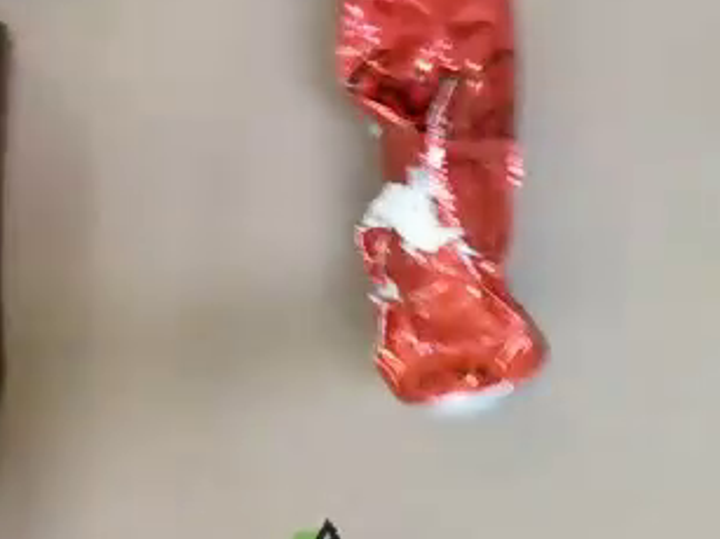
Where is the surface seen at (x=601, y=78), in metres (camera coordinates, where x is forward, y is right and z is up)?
(0.293, 0.085, 0.071)

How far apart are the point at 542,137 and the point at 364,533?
0.155 metres

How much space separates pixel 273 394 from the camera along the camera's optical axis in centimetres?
28.3

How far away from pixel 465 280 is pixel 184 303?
0.307ft

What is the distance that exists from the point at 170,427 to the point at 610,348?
162 millimetres

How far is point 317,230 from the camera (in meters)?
0.281

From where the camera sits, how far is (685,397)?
31.1 cm

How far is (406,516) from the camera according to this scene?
29.6cm

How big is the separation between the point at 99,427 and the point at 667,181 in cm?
22.1

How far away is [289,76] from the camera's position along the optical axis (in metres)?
0.275

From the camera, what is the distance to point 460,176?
0.246 meters

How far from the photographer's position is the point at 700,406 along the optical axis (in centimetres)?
31.3

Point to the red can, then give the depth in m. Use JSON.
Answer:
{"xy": [439, 209], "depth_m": 0.244}

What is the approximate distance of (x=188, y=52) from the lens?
0.880 feet

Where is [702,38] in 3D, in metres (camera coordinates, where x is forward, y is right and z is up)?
(0.298, 0.126, 0.092)
